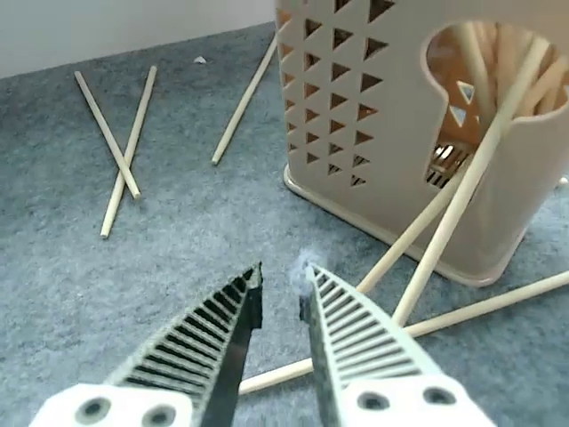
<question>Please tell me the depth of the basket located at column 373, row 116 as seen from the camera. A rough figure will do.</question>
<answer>7 inches</answer>
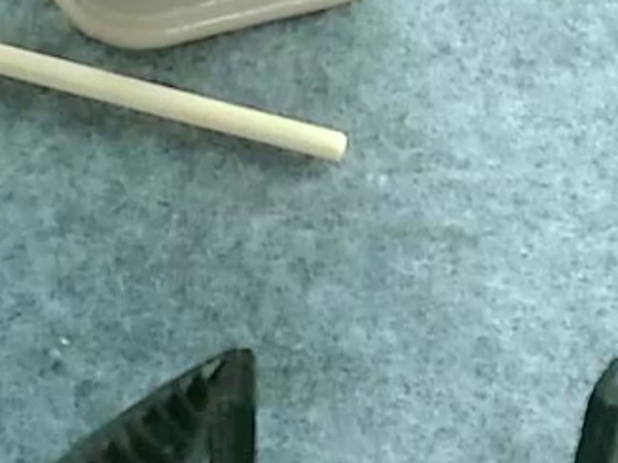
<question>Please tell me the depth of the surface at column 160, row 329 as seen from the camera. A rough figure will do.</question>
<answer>6 inches</answer>
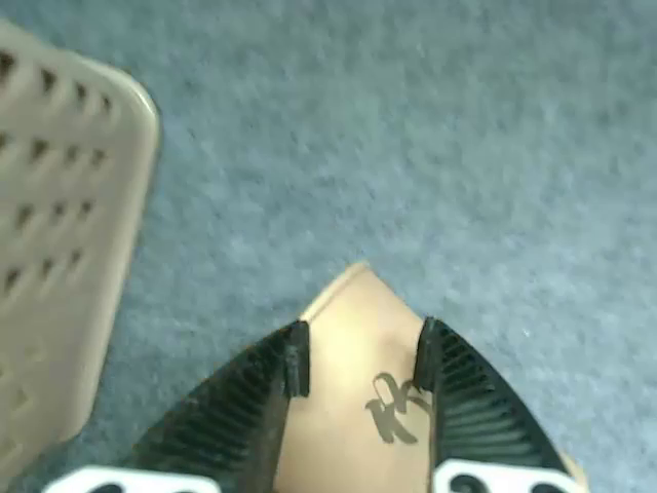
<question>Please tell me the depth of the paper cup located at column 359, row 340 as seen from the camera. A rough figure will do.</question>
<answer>6 inches</answer>
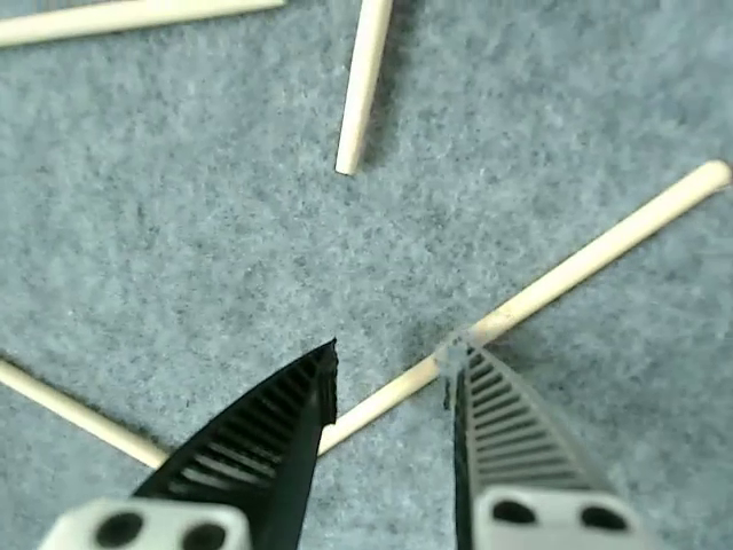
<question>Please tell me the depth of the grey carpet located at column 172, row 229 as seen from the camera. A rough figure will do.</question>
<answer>5 inches</answer>
